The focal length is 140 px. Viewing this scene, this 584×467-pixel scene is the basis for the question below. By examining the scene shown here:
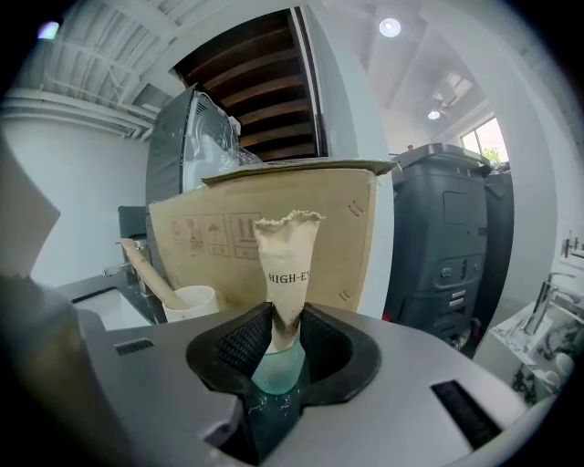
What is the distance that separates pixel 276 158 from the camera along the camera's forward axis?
1.768 metres

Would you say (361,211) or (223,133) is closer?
(361,211)

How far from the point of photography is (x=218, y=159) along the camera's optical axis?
791 mm

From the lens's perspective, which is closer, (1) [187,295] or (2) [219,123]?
(1) [187,295]

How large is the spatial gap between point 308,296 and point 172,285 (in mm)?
407

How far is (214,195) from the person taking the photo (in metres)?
0.185

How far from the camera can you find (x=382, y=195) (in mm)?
338

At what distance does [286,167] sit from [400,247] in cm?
61.0

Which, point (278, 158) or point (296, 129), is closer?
point (296, 129)

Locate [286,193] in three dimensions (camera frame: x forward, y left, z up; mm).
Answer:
(157, 5, 45)

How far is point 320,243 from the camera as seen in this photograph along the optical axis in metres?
0.167

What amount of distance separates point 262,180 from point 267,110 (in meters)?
1.733

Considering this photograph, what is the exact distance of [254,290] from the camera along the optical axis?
214 mm

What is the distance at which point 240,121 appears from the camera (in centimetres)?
134.1

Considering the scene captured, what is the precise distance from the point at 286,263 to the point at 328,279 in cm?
11.6

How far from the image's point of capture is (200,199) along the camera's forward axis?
0.197 metres

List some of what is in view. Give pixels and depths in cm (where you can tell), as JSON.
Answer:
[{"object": "paper-wrapped toothbrush", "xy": [287, 265], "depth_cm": 8.8}, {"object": "translucent green cup", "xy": [278, 373]}, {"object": "dark bin", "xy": [452, 247]}]

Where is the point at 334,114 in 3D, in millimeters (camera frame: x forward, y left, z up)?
(603, -239, 652)
